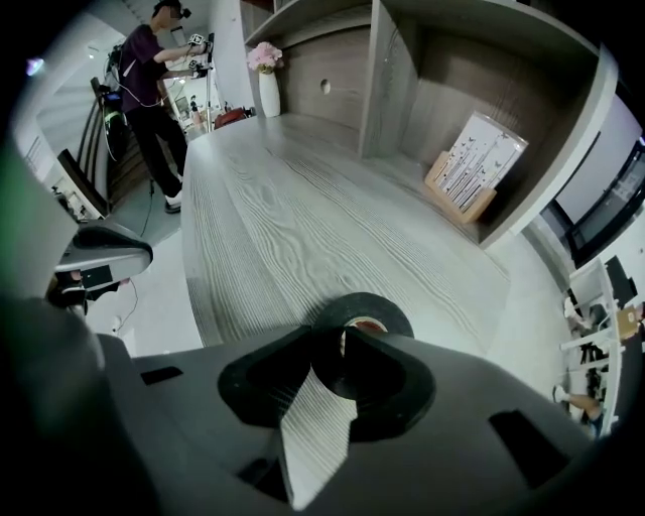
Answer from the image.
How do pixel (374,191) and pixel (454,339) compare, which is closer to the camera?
pixel (454,339)

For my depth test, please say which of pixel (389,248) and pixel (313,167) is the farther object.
pixel (313,167)

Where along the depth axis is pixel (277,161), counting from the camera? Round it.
approx. 25 cm

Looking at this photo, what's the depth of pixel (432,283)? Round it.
approx. 13 cm

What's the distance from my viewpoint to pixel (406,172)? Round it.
approx. 24 cm

